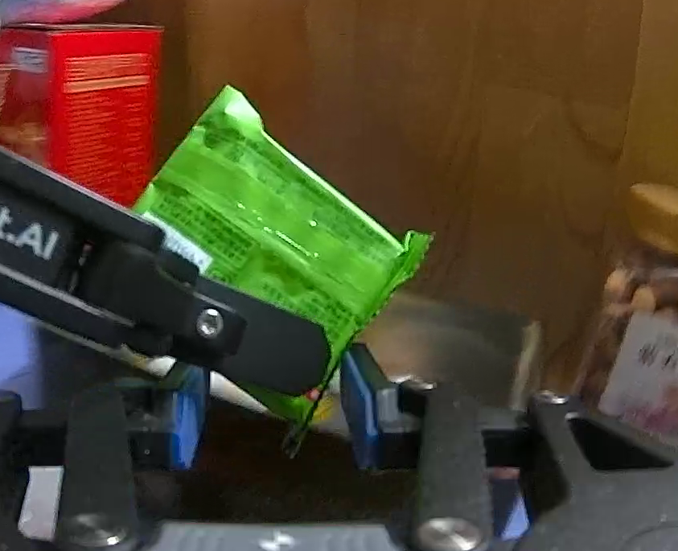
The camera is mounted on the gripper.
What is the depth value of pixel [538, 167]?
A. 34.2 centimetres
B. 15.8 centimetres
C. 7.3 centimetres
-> A.
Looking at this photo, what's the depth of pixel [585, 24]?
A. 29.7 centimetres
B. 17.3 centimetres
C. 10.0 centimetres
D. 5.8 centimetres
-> A.
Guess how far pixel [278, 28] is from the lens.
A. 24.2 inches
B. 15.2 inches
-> B.
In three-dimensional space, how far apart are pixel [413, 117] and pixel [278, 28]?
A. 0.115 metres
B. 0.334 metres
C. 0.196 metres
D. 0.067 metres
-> A.
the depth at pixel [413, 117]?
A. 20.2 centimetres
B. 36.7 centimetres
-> B.
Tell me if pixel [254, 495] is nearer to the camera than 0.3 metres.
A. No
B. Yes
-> B.
